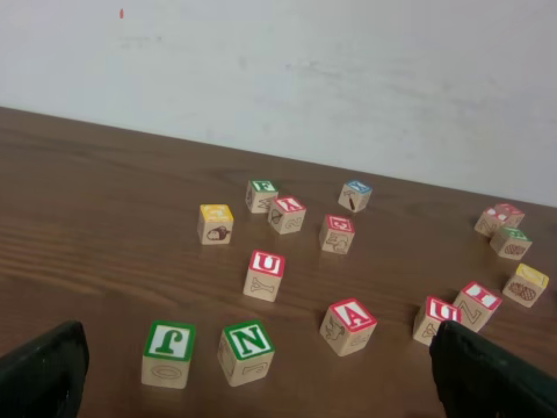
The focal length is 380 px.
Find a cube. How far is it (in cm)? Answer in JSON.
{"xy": [167, 353], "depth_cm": 24.0}
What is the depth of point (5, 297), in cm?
28.8
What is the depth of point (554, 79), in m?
0.56
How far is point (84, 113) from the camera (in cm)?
58.9
